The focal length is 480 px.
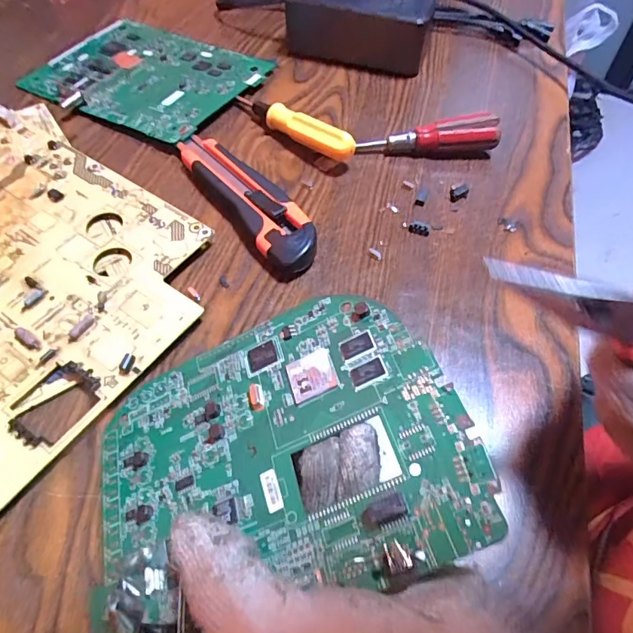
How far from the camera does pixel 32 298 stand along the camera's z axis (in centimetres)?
27.9

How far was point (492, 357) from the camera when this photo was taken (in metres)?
0.28

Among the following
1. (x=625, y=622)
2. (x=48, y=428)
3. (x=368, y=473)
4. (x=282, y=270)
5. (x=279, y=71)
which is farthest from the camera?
(x=279, y=71)

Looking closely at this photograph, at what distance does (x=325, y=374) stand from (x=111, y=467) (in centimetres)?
10.9

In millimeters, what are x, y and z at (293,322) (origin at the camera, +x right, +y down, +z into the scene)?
(-11, 3, 218)

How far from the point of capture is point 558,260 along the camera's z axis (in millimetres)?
317

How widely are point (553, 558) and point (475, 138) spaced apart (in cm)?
28.7

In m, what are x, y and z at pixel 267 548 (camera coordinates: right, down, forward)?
(-0.018, 0.084, 0.172)

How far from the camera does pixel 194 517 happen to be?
6.68 inches

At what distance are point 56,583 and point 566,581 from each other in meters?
0.23

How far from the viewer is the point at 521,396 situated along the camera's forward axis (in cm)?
26.3

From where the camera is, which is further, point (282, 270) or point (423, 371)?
point (282, 270)

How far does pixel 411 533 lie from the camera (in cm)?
15.7

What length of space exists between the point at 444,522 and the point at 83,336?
21.4 cm

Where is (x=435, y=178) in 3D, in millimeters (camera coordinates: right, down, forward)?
(91, -105, 363)

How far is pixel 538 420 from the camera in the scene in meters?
0.26

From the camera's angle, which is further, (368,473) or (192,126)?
(192,126)

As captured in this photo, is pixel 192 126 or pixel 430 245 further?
pixel 192 126

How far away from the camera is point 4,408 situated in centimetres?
24.4

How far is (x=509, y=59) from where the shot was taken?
18.19 inches

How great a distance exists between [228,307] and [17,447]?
13.0 centimetres

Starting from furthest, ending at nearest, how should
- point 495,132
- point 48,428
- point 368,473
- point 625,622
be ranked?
point 495,132, point 48,428, point 625,622, point 368,473

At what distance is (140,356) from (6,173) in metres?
0.20
